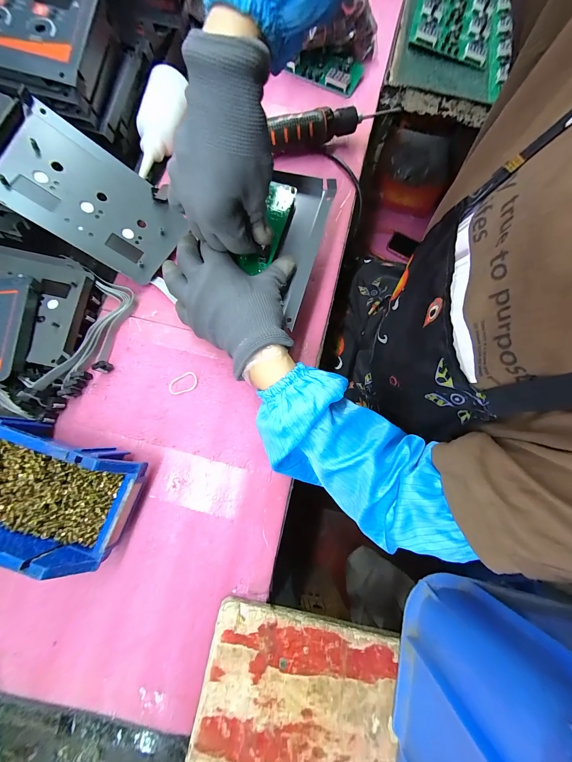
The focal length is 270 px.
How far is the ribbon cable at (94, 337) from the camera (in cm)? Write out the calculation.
Opposite edges: (106, 282), (27, 401)
Actual span ≈ 17.1 cm
Apparent span = √((106 - 27)² + (401 - 282)²) = 143 px
Distance from the camera = focal length · actual span / apparent span = 270 · 17.1 / 143 = 32.3 cm
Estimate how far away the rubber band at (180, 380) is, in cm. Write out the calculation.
Opposite edges: (169, 392), (197, 377)
Actual span ≈ 3.9 cm
Apparent span = √((197 - 169)² + (392 - 377)²) = 32 px
Distance from the camera = focal length · actual span / apparent span = 270 · 3.9 / 32 = 32.9 cm
